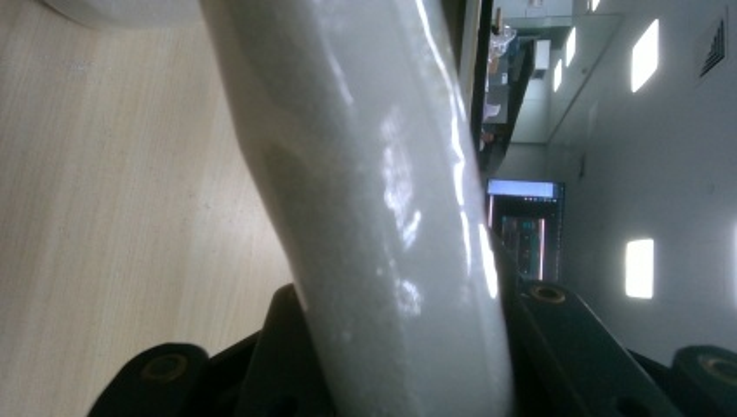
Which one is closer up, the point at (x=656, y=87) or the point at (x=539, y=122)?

The point at (x=656, y=87).

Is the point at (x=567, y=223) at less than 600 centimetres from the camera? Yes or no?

Yes.

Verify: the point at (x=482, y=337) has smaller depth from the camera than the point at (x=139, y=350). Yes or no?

Yes.

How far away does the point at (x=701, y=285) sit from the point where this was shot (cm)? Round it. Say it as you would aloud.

Two hundred fifty-seven centimetres.

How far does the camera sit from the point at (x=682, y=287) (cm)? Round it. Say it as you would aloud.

Two hundred seventy-one centimetres.

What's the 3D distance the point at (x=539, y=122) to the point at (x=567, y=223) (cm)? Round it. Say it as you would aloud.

One hundred centimetres.

